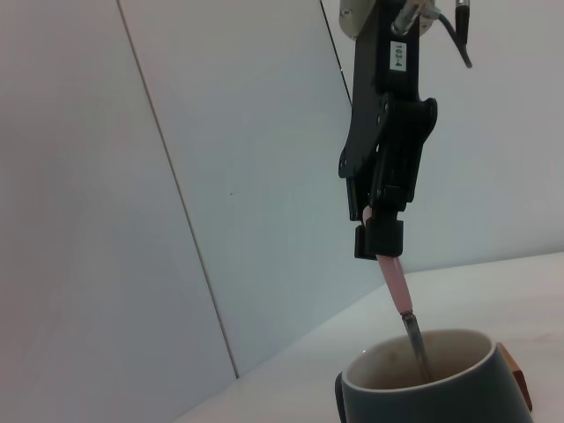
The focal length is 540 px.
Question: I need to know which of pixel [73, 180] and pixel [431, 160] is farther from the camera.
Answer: pixel [431, 160]

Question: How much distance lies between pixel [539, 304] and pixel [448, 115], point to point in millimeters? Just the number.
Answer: 354

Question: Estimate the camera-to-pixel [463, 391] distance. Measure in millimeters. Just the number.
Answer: 239

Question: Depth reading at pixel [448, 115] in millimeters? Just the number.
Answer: 826

